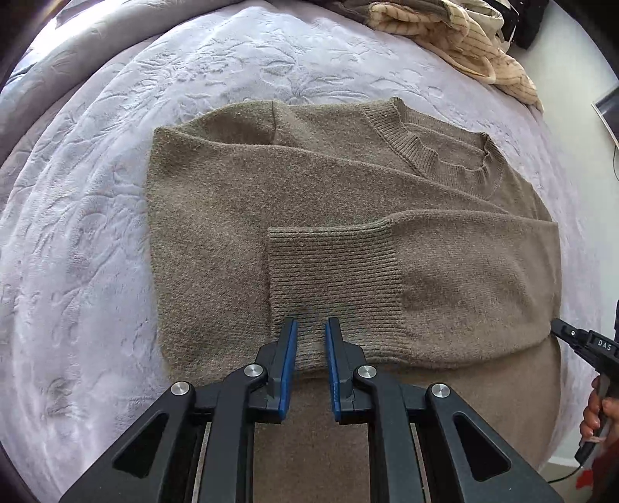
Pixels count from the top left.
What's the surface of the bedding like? It has an embossed, quilted-looking swirly pattern.
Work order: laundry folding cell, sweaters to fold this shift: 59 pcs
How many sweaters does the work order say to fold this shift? 59 pcs
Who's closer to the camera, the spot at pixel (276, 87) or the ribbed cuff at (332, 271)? ribbed cuff at (332, 271)
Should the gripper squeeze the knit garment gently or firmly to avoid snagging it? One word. Gently
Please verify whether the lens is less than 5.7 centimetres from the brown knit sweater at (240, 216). No.
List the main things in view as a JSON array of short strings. ["brown knit sweater", "pale lavender bedding", "checked beige cloth", "black gripper jaws with blue edges", "hand holding a black handheld device"]
